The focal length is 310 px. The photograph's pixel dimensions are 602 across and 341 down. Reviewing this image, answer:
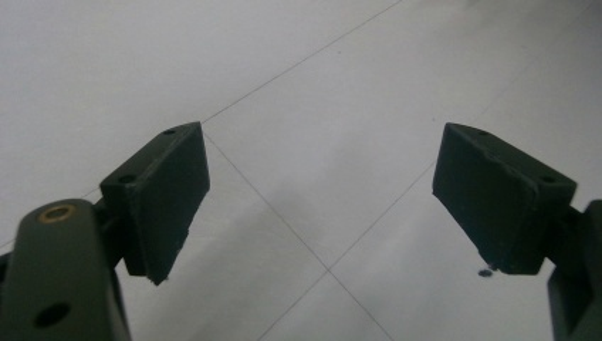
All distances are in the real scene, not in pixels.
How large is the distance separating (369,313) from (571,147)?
150 millimetres

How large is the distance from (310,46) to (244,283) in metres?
0.140

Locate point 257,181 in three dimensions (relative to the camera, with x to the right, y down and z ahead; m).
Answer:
(-0.020, 0.005, 0.144)

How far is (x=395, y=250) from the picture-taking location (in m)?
0.135

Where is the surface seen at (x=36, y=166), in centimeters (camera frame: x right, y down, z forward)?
(-11.8, -0.2, 13.6)

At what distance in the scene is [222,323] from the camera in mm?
116

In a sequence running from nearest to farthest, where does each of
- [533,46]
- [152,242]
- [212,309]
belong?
[152,242] < [212,309] < [533,46]

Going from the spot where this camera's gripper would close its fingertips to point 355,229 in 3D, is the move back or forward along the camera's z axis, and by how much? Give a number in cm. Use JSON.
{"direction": "forward", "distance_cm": 3.0}

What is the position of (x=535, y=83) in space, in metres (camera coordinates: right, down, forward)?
(0.147, -0.055, 0.191)

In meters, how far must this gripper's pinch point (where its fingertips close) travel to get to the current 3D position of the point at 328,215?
0.041

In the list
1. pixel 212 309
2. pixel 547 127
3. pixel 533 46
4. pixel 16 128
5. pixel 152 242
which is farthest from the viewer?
pixel 533 46

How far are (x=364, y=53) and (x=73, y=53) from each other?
0.166 meters

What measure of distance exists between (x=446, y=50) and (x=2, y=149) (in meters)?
0.246

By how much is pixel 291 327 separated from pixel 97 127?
129 millimetres

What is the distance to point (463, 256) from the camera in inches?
5.37

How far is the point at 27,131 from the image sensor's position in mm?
144

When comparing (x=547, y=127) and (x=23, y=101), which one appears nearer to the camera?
(x=23, y=101)

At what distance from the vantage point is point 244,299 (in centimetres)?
12.0

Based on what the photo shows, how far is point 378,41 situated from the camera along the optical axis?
0.194 metres

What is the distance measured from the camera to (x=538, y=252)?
0.069 m

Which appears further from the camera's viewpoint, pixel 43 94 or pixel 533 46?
pixel 533 46

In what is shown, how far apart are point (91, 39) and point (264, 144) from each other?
12.1cm

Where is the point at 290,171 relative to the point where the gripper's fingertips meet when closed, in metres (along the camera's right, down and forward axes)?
(-0.010, 0.005, 0.040)

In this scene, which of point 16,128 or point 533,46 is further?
point 533,46

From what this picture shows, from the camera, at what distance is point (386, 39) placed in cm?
19.6

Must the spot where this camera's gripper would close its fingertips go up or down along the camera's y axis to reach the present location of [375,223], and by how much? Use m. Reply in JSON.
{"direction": "down", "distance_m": 0.029}

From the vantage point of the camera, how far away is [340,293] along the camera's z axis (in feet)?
0.409
